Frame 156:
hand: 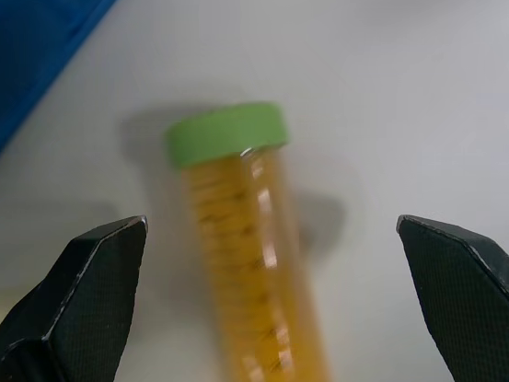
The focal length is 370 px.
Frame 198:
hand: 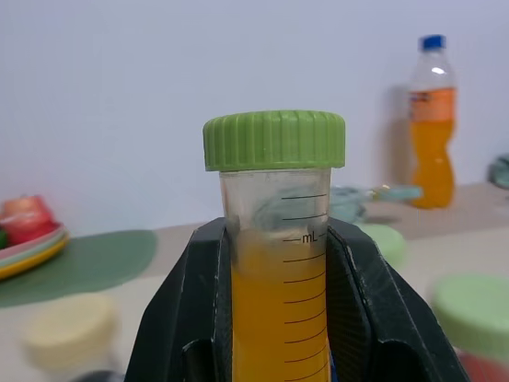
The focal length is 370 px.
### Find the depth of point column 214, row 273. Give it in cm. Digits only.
7.1

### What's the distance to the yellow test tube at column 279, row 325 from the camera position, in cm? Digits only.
8.7

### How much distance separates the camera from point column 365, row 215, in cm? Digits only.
56.1

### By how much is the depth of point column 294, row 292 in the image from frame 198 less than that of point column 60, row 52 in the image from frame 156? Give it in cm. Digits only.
3.1

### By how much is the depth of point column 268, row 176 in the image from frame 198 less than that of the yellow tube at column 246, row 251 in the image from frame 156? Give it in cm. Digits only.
2.2

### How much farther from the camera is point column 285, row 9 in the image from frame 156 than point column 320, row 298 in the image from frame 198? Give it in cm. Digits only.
3.5

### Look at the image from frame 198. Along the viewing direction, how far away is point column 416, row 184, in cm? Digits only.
56.8

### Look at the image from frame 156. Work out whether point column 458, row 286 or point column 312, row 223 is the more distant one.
point column 312, row 223

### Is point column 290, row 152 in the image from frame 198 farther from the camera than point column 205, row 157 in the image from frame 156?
No

